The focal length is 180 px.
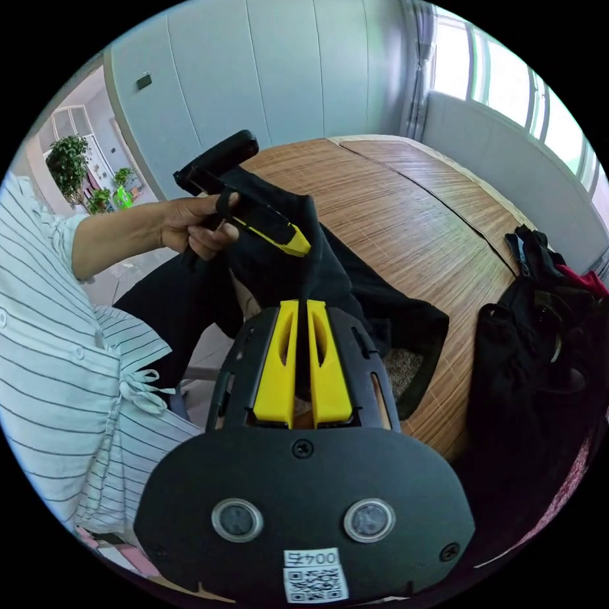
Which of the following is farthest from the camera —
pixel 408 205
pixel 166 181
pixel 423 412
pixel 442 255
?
pixel 166 181

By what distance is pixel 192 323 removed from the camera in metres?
0.402

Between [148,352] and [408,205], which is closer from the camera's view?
[148,352]

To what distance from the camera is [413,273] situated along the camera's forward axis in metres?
0.392

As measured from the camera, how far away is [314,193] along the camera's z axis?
0.567 m

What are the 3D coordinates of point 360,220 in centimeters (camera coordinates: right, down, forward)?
(16.3, -24.4, 48.4)

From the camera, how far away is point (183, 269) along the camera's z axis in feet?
1.301

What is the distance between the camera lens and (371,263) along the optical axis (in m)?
0.411

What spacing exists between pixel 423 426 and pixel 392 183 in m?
0.802

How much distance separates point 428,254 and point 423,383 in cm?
34.8

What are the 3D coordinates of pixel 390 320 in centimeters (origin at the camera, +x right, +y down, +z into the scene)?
(15.4, 2.9, 30.4)

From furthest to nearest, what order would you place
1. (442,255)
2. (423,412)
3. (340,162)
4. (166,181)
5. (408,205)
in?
(166,181), (340,162), (408,205), (442,255), (423,412)

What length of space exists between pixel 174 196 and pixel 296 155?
1.139 meters

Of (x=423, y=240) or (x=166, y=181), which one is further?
(x=166, y=181)

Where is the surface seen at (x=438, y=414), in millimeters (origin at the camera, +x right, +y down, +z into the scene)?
(251, 204, 247)

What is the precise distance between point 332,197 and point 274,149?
0.706 m

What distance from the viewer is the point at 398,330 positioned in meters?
0.298

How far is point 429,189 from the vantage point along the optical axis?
1.916 feet

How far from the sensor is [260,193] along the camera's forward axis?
0.528 m

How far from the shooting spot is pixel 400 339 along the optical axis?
0.293m

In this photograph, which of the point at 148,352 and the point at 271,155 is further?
the point at 271,155

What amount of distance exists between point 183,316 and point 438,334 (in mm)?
545

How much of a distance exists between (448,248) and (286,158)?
2.747ft
